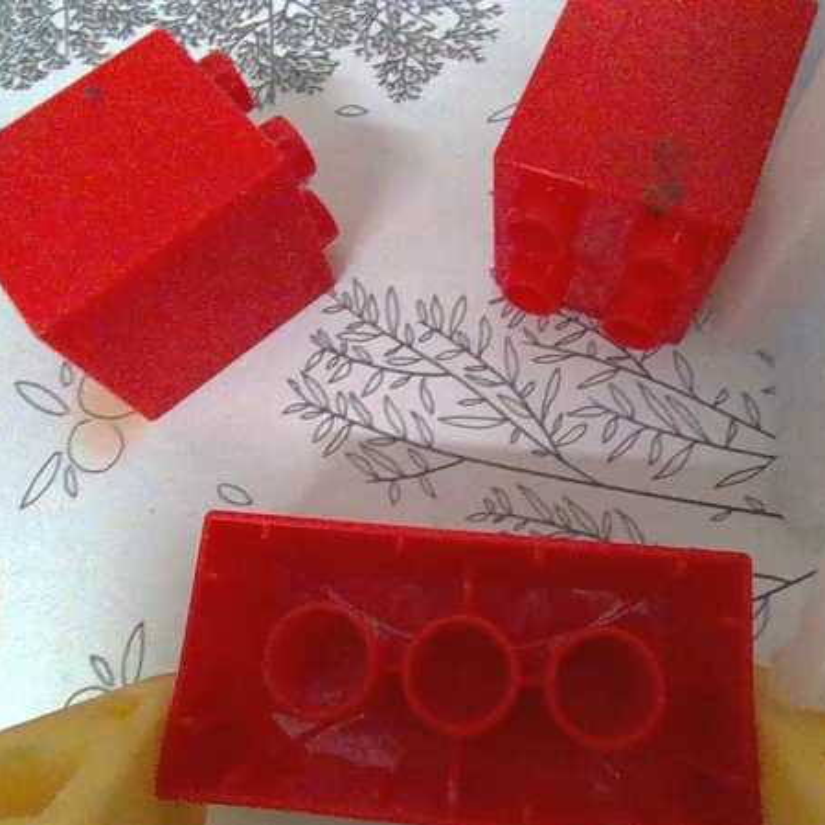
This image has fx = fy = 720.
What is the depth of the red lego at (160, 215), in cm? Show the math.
True span ≈ 4.5 cm
Edges: (22, 312), (291, 125)
Span in the image = √((291 - 22)² + (312 - 125)²) = 328 px
Distance from the camera = focal length · true span / span in the image = 720 · 4.5 / 328 = 9.9 cm
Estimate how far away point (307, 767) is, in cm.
8.1
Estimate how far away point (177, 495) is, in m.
0.112
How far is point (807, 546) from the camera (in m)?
0.103
